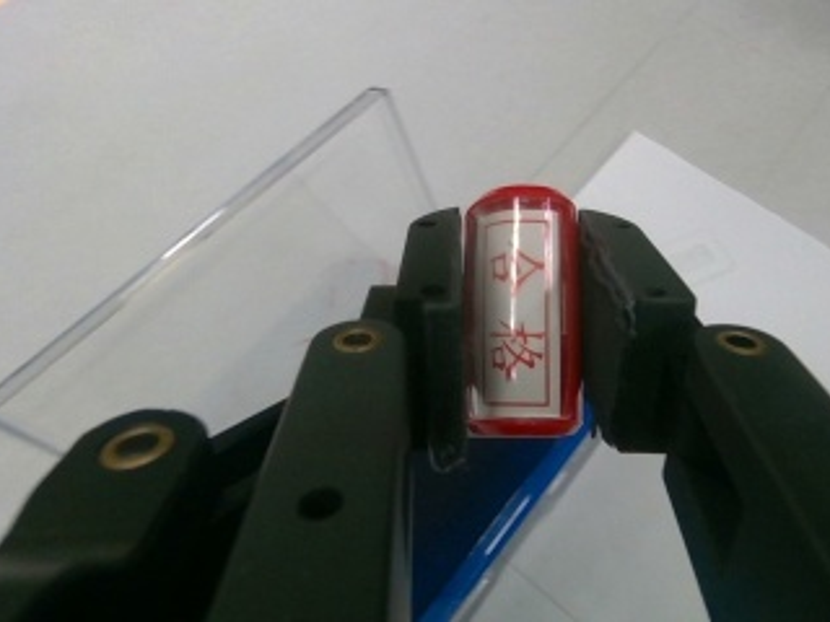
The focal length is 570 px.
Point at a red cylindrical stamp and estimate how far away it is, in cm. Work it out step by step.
Pixel: (520, 221)
Edges: (522, 187), (522, 434)
Size in pixels = 434 - 187 = 247 px
Actual size ~ 4.6 cm
Depth = focal length * actual size / size in pixels = 570 * 4.6 / 247 = 10.6 cm
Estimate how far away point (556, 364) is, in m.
0.10
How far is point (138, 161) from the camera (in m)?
0.27
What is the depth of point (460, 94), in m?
0.30
